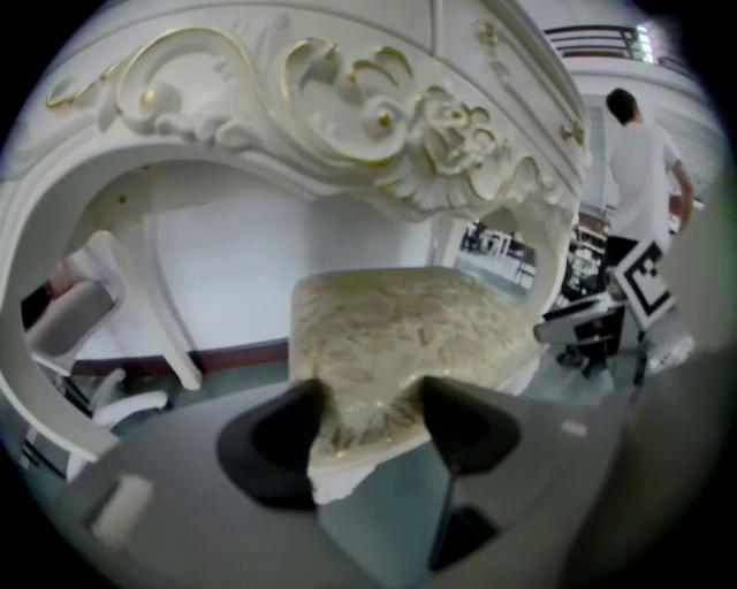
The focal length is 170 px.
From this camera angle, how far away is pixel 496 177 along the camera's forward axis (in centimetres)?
7.9

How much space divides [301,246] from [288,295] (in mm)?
149

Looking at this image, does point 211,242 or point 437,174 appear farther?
point 211,242

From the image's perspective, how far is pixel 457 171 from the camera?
0.216 ft

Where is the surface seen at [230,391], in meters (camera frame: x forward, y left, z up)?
(0.422, 0.435, -0.311)

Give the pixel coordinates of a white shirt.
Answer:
(639, 173)

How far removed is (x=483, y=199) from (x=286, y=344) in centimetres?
62.6

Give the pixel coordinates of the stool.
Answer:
(396, 327)

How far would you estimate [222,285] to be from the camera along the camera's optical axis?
0.389 metres

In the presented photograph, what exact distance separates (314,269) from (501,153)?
47.5cm

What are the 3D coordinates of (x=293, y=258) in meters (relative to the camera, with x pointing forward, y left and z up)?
(0.444, 0.203, 0.098)

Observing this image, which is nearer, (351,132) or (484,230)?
(351,132)

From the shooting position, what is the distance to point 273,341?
53.1 centimetres

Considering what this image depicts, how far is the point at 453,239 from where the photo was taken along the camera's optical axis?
21.44 inches

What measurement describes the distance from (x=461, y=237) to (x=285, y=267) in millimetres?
574

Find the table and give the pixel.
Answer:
(344, 108)

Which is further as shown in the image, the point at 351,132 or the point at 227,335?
the point at 227,335

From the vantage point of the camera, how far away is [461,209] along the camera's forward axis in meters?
0.084

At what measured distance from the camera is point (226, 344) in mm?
461

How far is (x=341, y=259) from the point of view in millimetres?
506
